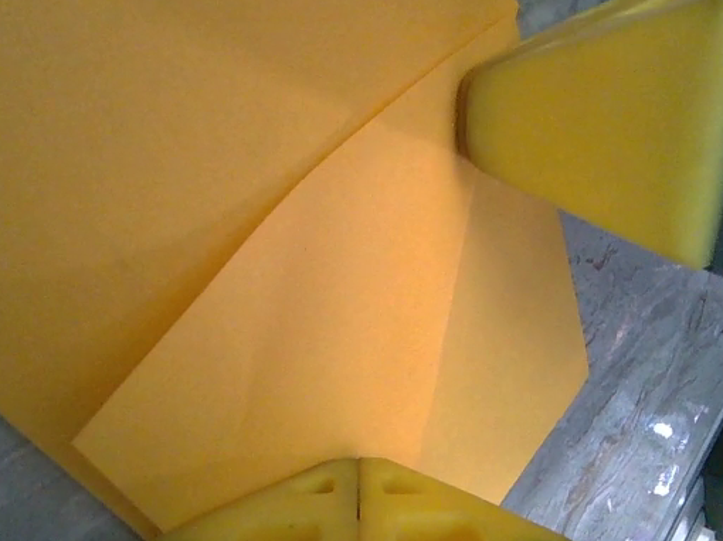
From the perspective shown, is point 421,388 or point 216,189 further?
point 421,388

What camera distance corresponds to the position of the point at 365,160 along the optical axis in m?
0.082

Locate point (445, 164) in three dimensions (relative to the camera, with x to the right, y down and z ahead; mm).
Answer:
(14, -18, 94)

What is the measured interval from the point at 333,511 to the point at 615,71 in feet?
0.222

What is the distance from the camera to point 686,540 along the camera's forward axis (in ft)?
0.871

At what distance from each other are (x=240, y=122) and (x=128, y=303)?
0.083ft

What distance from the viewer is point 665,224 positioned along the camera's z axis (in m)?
0.074

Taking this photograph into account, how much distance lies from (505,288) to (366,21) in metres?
0.060

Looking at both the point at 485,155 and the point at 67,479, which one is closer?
the point at 67,479

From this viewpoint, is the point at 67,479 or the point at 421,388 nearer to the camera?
the point at 67,479

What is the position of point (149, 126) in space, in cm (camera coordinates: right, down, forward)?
(-2.3, -1.6, 6.0)

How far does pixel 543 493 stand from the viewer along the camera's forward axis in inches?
5.77

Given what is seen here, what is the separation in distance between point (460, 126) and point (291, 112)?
0.110 ft

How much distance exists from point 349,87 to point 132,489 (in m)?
0.059

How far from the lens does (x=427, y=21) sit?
0.086 m

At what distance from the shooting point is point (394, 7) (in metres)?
0.081

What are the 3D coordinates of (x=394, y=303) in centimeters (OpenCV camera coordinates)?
(0.5, 0.5, 9.1)

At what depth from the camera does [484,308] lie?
0.110m

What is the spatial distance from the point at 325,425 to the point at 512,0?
0.079m

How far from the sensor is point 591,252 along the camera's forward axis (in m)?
0.138

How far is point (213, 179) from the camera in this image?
67 mm
